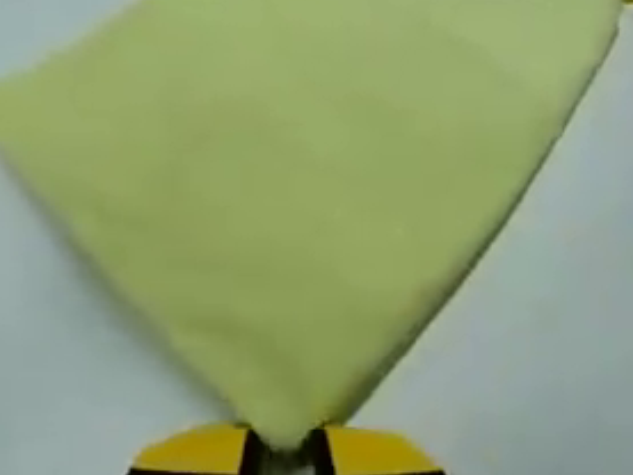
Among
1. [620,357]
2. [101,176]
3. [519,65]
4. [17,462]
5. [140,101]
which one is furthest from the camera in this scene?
[519,65]

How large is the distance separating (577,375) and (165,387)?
0.129 metres

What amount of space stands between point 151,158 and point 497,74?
16.6cm

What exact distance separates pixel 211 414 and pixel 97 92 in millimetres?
147

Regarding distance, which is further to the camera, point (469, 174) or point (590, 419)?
point (469, 174)

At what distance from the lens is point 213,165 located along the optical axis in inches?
6.69

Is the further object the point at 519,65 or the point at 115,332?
the point at 519,65

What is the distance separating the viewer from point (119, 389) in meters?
0.129

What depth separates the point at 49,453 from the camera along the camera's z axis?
0.116m

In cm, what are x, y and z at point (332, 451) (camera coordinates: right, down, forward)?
(0.4, 4.6, 9.8)

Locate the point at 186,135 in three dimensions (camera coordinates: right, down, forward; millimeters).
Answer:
(-49, -38, 177)

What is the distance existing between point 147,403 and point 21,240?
79 millimetres

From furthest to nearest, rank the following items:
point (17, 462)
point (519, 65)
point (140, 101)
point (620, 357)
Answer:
point (519, 65) > point (140, 101) > point (620, 357) > point (17, 462)

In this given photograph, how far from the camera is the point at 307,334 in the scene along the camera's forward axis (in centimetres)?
13.9

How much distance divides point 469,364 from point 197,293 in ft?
0.281

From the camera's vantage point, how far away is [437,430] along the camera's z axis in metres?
0.129

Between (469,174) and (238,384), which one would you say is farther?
(469,174)

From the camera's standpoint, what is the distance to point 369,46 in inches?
8.63

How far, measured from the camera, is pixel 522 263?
0.161 metres

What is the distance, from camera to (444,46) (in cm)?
22.6

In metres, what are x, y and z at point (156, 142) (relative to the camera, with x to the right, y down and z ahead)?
(-0.060, -0.036, 0.174)

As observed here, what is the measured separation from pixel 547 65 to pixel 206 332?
21.7 cm

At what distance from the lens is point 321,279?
5.87 inches
